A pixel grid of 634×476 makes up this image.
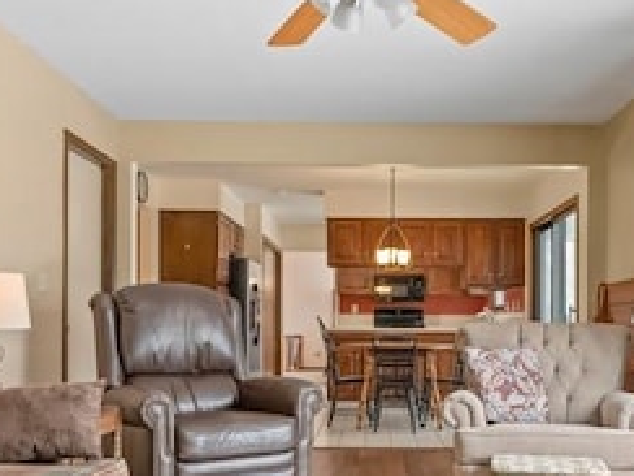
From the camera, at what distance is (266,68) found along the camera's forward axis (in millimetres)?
4916

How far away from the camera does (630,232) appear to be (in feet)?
17.7

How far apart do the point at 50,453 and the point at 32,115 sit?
8.03 ft

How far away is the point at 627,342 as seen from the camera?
411cm

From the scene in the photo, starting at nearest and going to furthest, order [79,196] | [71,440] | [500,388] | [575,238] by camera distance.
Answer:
[71,440]
[500,388]
[79,196]
[575,238]

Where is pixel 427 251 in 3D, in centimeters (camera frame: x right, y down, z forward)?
(135, 17, 956)

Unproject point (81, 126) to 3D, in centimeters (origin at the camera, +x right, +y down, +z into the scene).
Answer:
(-156, -74, 559)

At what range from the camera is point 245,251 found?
10056 mm

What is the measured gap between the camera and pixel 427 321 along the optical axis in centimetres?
985

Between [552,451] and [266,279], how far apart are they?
7.76 metres

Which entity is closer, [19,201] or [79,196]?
[19,201]

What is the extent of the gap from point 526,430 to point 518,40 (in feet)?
6.80

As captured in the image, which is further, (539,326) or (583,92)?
(583,92)

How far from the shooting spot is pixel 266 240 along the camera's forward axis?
10972 mm

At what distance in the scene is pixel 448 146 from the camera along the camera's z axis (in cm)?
621

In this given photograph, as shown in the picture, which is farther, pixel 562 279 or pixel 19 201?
pixel 562 279

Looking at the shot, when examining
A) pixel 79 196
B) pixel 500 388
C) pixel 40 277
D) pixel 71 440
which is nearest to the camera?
pixel 71 440

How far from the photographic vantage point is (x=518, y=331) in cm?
418

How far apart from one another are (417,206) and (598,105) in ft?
13.4

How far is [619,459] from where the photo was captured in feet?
11.3

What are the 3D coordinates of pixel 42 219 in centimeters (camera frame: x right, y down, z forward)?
(-160, -10, 492)

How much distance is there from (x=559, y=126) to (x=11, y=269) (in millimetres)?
4039

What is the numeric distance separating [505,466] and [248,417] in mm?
1394
